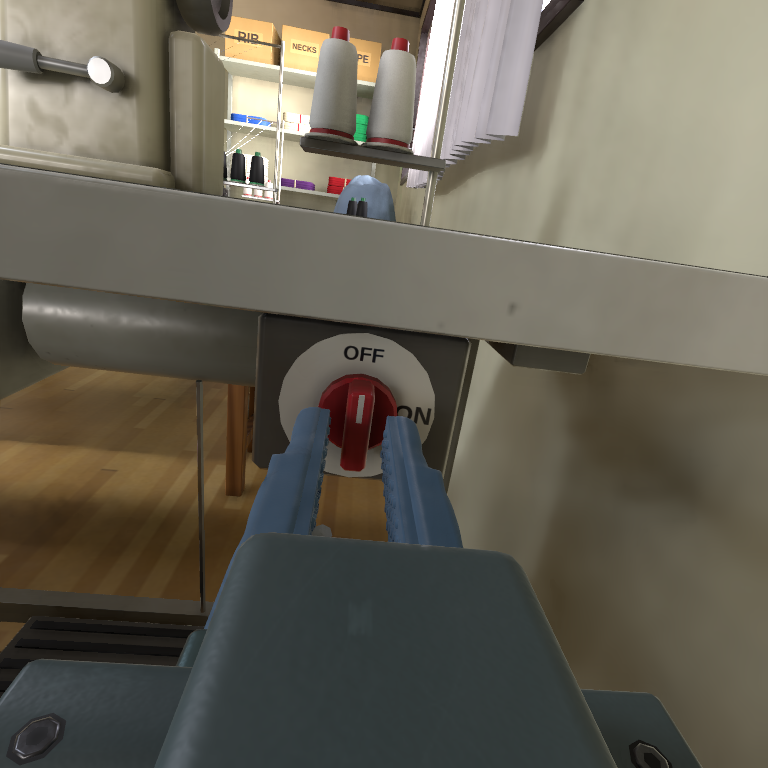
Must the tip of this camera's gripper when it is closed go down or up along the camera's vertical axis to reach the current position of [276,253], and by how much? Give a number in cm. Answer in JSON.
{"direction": "up", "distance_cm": 6.6}

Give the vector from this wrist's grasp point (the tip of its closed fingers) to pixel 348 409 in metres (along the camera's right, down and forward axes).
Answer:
(-0.003, -0.009, 0.000)

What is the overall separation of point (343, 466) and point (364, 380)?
35 millimetres

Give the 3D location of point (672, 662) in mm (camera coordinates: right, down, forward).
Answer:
(236, 228, 364)

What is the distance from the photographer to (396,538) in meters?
0.107

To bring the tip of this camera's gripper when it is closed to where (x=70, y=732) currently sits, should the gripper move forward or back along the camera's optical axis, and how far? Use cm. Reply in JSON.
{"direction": "back", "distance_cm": 12.1}

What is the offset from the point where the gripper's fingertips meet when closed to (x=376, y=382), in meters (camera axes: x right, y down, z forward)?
(0.007, -0.019, 0.015)

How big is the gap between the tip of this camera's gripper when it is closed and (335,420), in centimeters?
2.1

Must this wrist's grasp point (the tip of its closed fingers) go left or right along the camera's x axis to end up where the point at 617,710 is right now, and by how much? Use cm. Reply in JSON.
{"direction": "right", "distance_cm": 4.0}

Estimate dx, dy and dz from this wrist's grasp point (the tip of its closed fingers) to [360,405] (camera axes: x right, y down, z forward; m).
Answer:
(0.002, -0.010, -0.002)

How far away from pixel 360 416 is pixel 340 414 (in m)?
0.020

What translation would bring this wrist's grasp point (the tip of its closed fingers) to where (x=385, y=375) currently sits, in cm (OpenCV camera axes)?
(1.1, -2.2, 2.1)

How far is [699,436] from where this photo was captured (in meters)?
0.363

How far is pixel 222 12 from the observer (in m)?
0.380

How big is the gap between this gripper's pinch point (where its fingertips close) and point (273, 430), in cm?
4.7

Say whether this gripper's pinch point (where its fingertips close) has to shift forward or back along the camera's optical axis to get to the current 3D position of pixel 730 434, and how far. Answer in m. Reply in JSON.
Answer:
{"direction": "forward", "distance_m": 0.167}

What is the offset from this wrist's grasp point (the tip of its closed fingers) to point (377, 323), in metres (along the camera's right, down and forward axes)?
(0.008, -0.042, 0.008)

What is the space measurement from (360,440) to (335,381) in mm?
29

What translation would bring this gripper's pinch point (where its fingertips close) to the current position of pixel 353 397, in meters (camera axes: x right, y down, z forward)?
(-0.001, -0.013, -0.003)

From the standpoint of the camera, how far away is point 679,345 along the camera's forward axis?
0.184 meters
